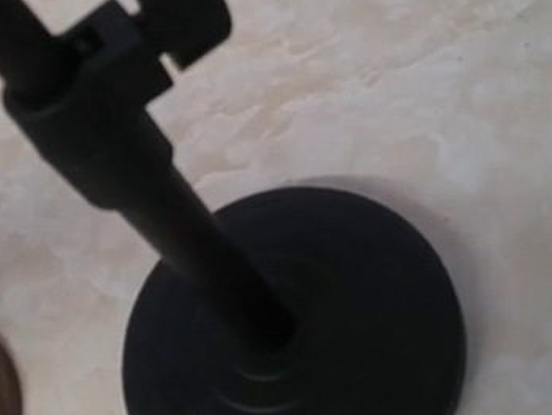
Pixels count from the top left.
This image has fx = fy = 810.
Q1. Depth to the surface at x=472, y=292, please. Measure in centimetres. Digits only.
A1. 25.2

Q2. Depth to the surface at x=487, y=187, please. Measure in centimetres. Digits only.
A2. 26.8

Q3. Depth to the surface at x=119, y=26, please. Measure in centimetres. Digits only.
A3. 13.8

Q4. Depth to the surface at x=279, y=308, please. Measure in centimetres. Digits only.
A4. 23.1

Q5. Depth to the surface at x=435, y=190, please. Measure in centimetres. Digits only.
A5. 27.3

